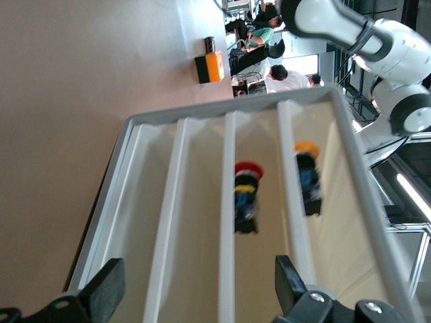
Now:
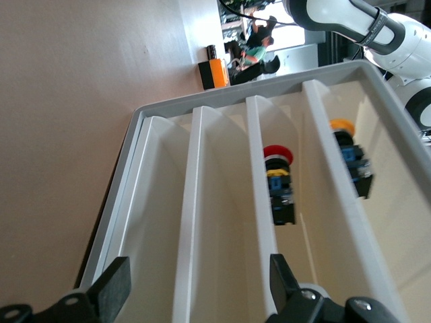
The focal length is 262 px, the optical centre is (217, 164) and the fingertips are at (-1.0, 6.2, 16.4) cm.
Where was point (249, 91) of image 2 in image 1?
[230, 106]
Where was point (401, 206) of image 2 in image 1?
[352, 224]
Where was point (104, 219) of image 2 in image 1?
[93, 222]
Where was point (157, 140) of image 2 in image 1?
[146, 146]
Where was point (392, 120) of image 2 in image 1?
[348, 148]
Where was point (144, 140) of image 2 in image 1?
[133, 146]
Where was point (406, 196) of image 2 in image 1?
[354, 218]
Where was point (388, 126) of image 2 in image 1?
[346, 153]
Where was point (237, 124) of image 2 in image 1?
[219, 133]
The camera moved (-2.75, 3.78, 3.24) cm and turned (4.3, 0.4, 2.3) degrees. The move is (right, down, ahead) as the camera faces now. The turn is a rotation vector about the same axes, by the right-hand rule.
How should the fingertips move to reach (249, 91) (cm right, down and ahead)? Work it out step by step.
In image 1: (230, 106)
Lens distortion: small
Corrected for the turn = (230, 106) rotated by (-4.3, -0.4, -2.3) degrees = (226, 126)
Shift in y = 126 - 91 = 35 px
Pixels from centre = 126 - 164 = -38 px
Depth = (focal length × move down - pixels from centre × move ahead) / shift = (262 × 3.78 - (-38) × 3.24) / 35 = (990.36 - (-123.12)) / 35 = 1113.48 / 35 = 31.8 cm
Right of the camera = (x - centre x) × depth / focal length = (249 - 217) × 31.8 / 262 = 3.9 cm
Down from the camera = (y - centre y) × depth / focal length = (91 - 164) × 31.8 / 262 = -8.9 cm
Offset = (right, down, depth) - fingertips = (3.9, -8.9, 31.8) - (-1.0, 6.2, 16.4) = (4.9, -15.1, 15.4) cm
Between the fingers? no
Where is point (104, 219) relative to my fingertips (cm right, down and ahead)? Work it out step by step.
In image 1: (93, 222)
Lens distortion: small
Corrected for the turn = (93, 222) rotated by (-4.3, -0.4, -2.3) degrees = (91, 248)
Shift in y = 248 - 219 = 29 px
Pixels from centre = 248 - 164 = 84 px
Depth = (focal length × move down - pixels from centre × move ahead) / shift = (262 × 3.78 - 84 × 3.24) / 29 = (990.36 - 272.16) / 29 = 718.2 / 29 = 24.8 cm
Right of the camera = (x - centre x) × depth / focal length = (104 - 217) × 24.8 / 262 = -10.7 cm
Down from the camera = (y - centre y) × depth / focal length = (219 - 164) × 24.8 / 262 = 5.2 cm
Offset = (right, down, depth) - fingertips = (-10.7, 5.2, 24.8) - (-1.0, 6.2, 16.4) = (-9.7, -1.0, 8.4) cm
Between the fingers? no
